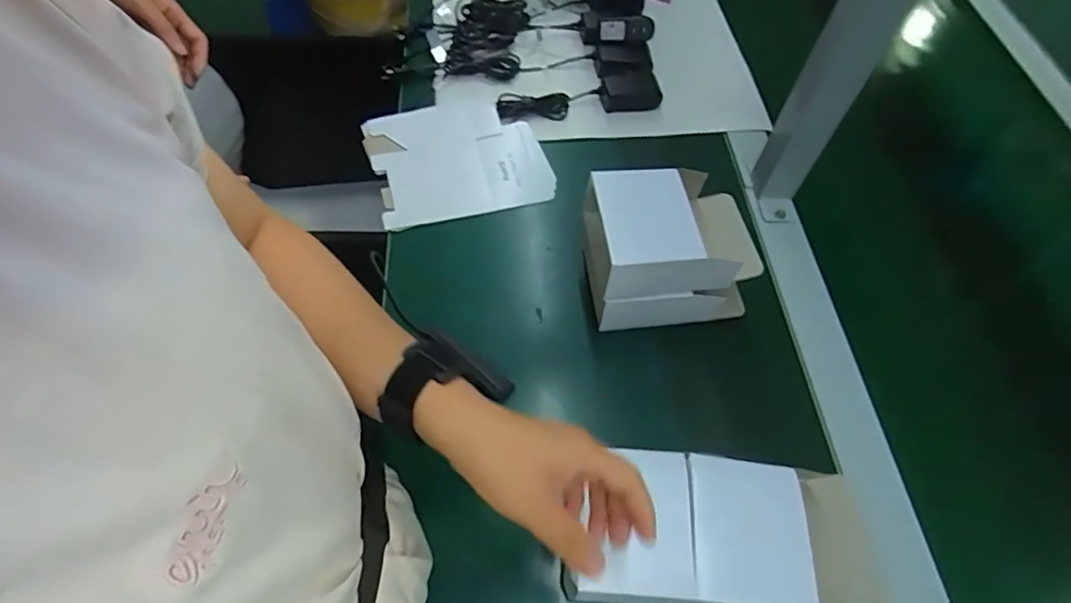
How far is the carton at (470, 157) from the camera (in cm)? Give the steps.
Endpoints: (374, 171), (537, 140)
True span ~ 19.2 cm
Apparent span = sqrt((537 - 374)**2 + (171 - 140)**2) = 166 px
Focal length ~ 560 px
Depth = focal length * true span / apparent span = 560 * 19.2 / 166 = 64.8 cm
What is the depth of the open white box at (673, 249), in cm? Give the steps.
Endpoints: (584, 256), (760, 257)
True span ~ 16.7 cm
Apparent span = sqrt((760 - 584)**2 + (257 - 256)**2) = 176 px
Depth = focal length * true span / apparent span = 560 * 16.7 / 176 = 53.1 cm
